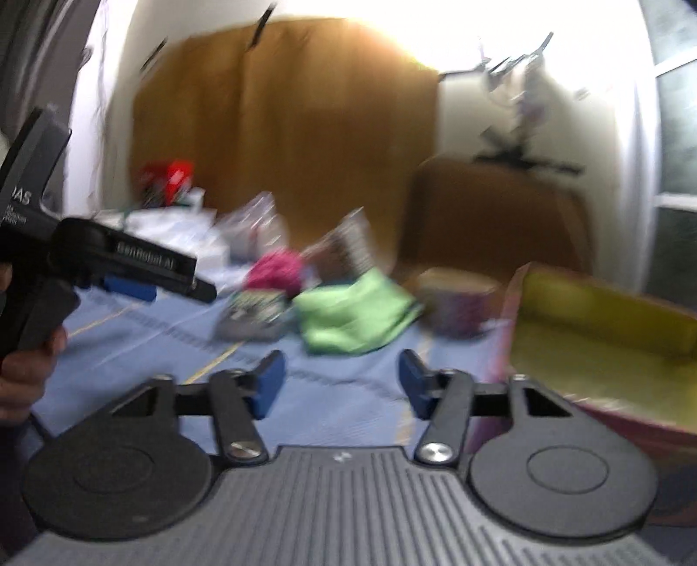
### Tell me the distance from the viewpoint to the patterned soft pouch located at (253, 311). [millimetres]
~282 millimetres.

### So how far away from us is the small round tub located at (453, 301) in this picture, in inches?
~10.4 inches.

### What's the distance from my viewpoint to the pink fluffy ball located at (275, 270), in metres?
~0.333 metres.

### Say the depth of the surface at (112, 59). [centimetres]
~58.1 centimetres.

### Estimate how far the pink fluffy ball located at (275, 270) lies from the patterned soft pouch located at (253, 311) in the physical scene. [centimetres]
~6.5 centimetres.

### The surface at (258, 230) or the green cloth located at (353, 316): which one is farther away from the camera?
The surface at (258, 230).

